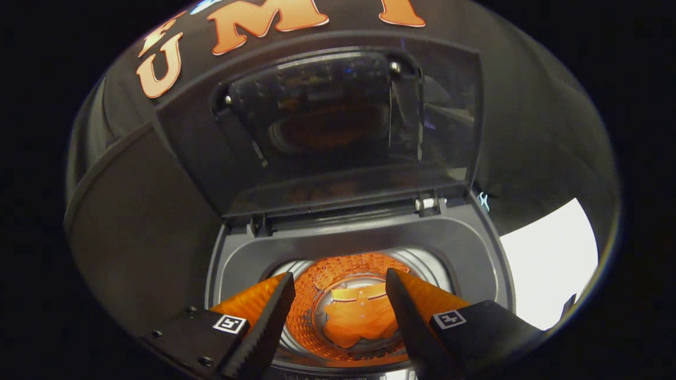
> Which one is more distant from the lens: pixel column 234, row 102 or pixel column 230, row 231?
pixel column 230, row 231
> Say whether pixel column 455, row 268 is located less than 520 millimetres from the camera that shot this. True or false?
true
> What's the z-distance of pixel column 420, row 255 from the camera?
265 millimetres
